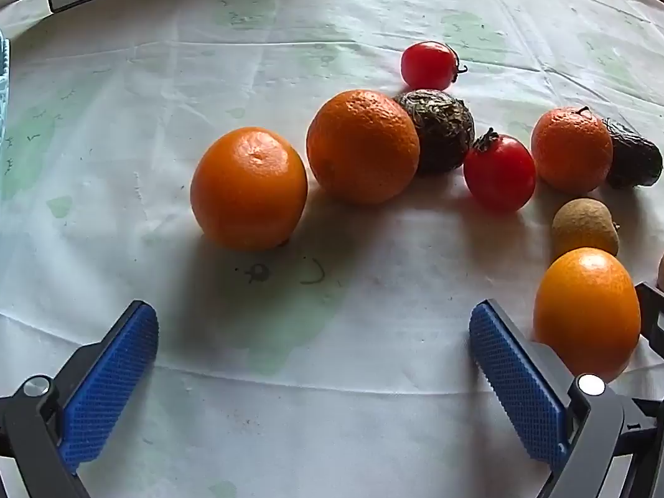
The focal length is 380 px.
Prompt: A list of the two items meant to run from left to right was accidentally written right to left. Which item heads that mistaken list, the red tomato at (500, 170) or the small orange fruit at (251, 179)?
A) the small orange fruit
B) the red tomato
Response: B

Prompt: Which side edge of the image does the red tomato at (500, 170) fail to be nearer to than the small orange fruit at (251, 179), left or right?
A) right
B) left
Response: B

